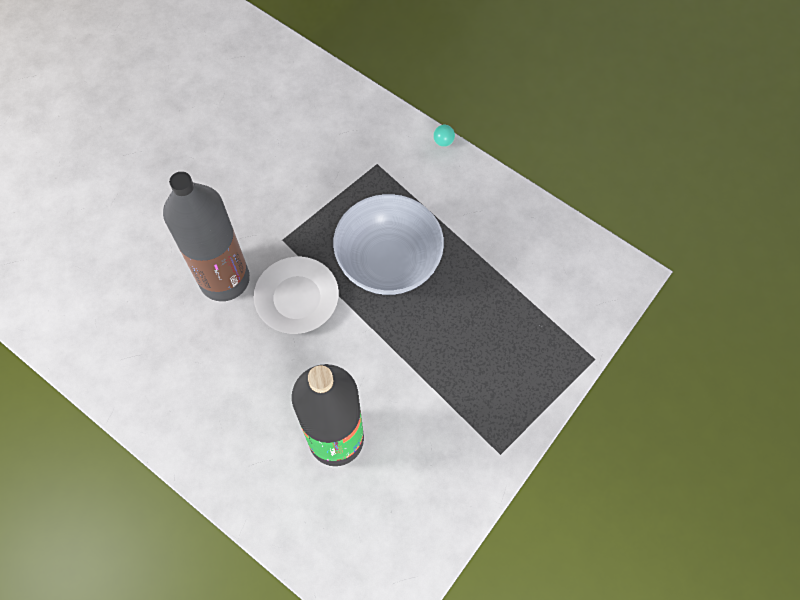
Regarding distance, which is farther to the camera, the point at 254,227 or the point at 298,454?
the point at 254,227

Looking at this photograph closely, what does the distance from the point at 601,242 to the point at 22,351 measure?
100.0 cm

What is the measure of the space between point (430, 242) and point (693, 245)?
1.405 metres

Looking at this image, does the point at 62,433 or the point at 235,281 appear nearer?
the point at 235,281

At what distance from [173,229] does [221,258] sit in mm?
104

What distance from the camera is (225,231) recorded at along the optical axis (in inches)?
46.58

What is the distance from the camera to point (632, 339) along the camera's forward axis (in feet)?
7.703

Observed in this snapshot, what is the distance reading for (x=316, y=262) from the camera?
4.476 feet

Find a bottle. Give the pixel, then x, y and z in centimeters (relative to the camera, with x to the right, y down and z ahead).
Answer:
(205, 238), at (-28.2, -8.9, 115.3)

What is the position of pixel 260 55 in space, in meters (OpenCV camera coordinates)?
(-0.274, -0.480, 1.563)

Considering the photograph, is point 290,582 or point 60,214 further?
point 60,214

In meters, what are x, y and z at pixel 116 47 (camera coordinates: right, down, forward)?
(-0.558, -0.497, 1.567)

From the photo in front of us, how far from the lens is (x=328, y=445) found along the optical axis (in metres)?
1.112

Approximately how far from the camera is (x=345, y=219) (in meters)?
1.350

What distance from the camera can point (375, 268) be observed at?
1374 mm

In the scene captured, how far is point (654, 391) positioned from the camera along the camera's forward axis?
89.93 inches

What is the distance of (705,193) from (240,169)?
5.516 feet

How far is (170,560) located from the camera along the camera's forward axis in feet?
6.840
